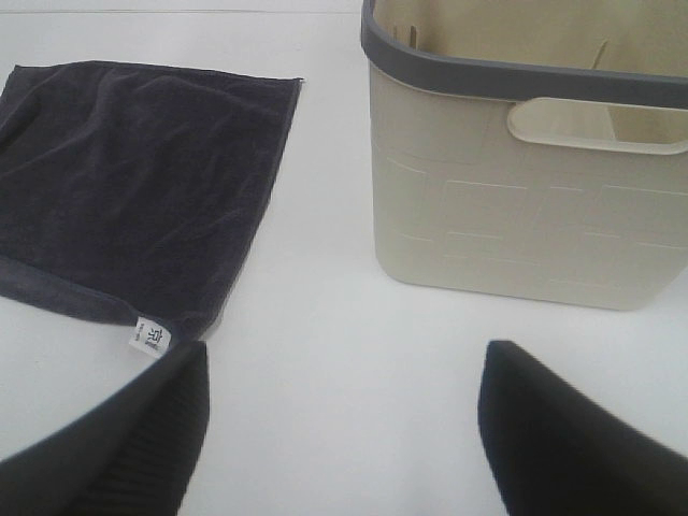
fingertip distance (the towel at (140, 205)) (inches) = 15.1
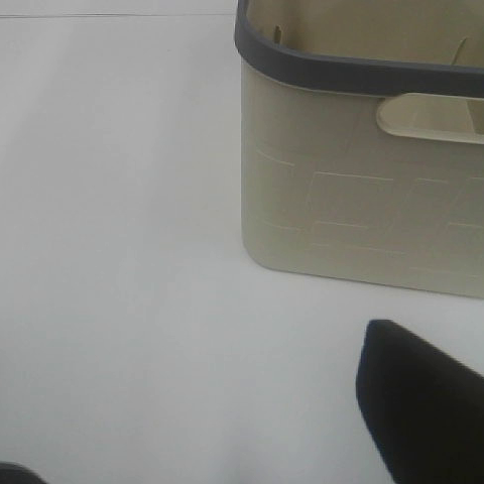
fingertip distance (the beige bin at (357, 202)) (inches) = 9.0
